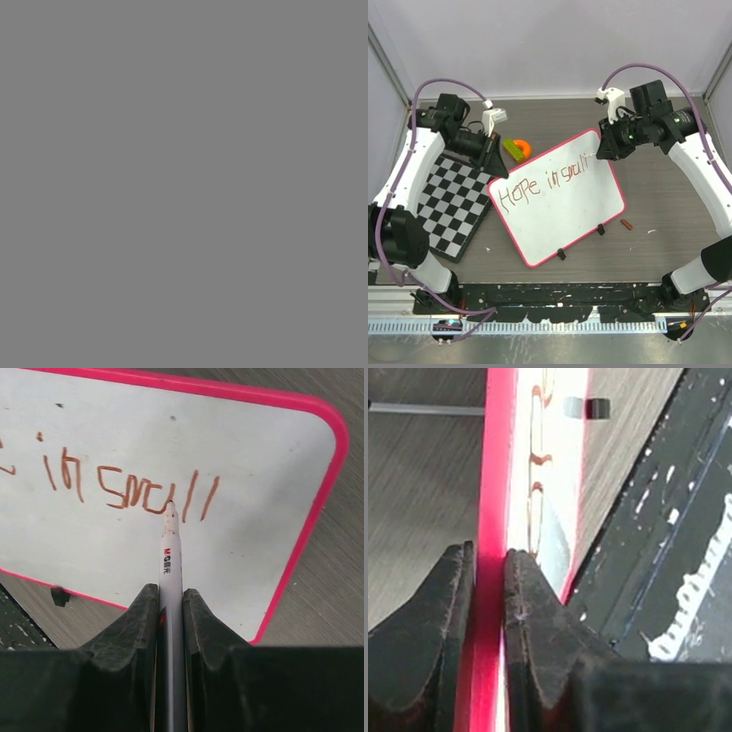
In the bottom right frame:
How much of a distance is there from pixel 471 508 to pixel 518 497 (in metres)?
0.249

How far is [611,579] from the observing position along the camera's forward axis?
48.5 centimetres

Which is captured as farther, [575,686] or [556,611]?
[556,611]

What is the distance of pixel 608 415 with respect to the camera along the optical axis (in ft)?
1.370

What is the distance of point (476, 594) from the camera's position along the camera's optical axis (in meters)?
0.109

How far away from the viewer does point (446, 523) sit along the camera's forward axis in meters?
0.389

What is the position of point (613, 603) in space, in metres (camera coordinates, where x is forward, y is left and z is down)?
(0.490, -0.044, 0.038)

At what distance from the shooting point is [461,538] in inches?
15.63

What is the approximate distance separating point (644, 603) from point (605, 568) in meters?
0.051

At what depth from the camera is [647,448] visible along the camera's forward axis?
1.583 ft

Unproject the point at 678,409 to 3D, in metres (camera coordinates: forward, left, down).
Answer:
(0.494, -0.095, -0.106)

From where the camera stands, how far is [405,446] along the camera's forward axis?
362 mm

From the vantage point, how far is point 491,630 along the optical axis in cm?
9.4

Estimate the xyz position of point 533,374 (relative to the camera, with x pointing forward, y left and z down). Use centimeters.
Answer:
(15.7, 0.4, -4.3)

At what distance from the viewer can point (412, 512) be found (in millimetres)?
373

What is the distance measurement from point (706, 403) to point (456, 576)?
17.06 inches

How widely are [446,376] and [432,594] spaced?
0.934 feet

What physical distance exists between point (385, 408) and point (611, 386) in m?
0.170

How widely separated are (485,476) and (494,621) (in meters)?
0.049
